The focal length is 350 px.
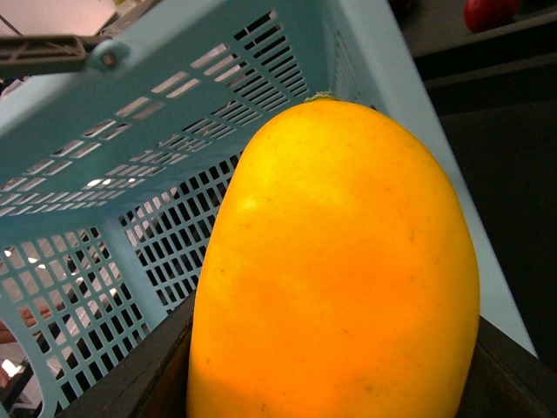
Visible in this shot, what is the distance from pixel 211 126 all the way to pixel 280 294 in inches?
8.78

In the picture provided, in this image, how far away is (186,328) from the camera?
0.076m

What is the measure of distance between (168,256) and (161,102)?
228 mm

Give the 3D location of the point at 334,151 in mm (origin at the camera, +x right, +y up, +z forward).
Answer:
(11, 12, 67)

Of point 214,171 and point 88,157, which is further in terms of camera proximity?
point 214,171

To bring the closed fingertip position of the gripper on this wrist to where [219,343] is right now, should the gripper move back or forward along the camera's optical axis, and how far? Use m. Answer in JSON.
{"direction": "back", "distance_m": 0.035}

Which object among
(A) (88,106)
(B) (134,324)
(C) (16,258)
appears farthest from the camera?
(B) (134,324)

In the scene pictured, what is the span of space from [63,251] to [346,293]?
348 mm

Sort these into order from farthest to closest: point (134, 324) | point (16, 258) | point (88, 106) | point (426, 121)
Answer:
1. point (134, 324)
2. point (16, 258)
3. point (88, 106)
4. point (426, 121)

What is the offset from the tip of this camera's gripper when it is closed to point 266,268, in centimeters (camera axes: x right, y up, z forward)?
(-1.0, 1.2, -3.6)

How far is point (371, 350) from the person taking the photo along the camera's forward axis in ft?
0.197

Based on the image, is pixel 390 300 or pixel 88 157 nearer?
pixel 390 300

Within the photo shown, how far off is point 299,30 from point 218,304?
16.7cm

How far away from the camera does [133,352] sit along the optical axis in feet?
0.227

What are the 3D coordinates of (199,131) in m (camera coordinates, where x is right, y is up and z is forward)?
(-0.060, 0.062, 0.262)

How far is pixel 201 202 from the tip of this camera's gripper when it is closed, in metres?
0.307

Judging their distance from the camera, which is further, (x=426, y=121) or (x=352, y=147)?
(x=426, y=121)

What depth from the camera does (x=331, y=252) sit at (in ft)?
0.206

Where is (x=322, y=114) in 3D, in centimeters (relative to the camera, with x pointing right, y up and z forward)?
(0.9, 2.1, 7.3)

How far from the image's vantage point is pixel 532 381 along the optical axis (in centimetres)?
6.3

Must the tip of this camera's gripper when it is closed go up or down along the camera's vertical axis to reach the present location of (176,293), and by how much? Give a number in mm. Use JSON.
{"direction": "down", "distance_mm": 69}

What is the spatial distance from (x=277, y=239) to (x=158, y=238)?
351 millimetres

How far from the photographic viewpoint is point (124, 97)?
178 millimetres

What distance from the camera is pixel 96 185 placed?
291 mm

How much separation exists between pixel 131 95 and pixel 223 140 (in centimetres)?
12.9

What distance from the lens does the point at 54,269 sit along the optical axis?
0.332 meters

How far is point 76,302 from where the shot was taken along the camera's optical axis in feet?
1.056
